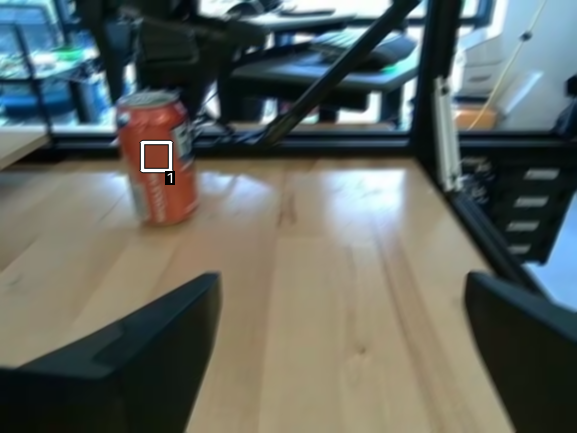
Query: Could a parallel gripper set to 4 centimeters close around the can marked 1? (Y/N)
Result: N
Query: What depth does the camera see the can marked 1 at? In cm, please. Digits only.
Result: 35.6
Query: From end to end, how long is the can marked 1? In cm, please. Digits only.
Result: 12.7
